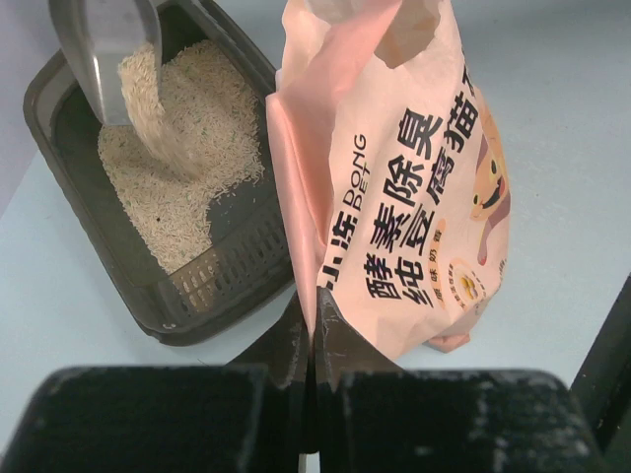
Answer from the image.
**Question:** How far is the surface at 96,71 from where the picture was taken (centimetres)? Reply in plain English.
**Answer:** The z-distance from the camera to the surface at 96,71 is 34.6 cm.

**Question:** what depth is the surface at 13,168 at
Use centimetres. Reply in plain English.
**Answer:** The estimated depth of the surface at 13,168 from the camera is 53.0 cm.

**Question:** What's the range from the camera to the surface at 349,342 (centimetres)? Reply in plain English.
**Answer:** The surface at 349,342 is at a depth of 9.0 cm.

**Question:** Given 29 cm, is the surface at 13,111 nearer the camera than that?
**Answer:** No.

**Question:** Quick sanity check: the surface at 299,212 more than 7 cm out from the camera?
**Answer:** Yes.

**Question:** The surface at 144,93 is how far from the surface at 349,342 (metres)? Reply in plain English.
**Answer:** The straight-line distance between the surface at 349,342 and the surface at 144,93 is 0.371 m.

